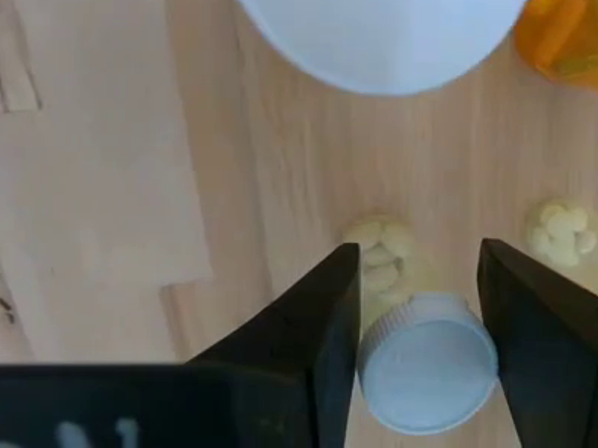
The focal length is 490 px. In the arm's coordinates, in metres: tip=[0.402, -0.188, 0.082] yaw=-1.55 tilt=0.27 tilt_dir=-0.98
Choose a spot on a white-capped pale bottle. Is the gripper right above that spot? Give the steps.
White-capped pale bottle: at (428, 361)
Where the gripper would land: (421, 262)
Offset right in the image ≈ -0.004 m
Offset up in the image ≈ -0.011 m
Image right, in the arm's axes = (cos(yaw), sin(yaw)) = (cos(-1.55), sin(-1.55)) = (0.021, -1.000)
Image up, in the arm's axes = (-sin(yaw), cos(yaw)) = (1.000, 0.021)
Move = offset right × image right + offset up × image up = -0.004 × (0.021, -1.000) + (-0.011) × (1.000, 0.021) = (-0.011, 0.004) m
New position = tip + move = (0.402, -0.188) + (-0.011, 0.004) = (0.391, -0.184) m
Length of the move = √((-0.011)² + 0.004²) = 0.012 m
Lined up (within 0.02 m)? 0.012 < 0.02, so yes
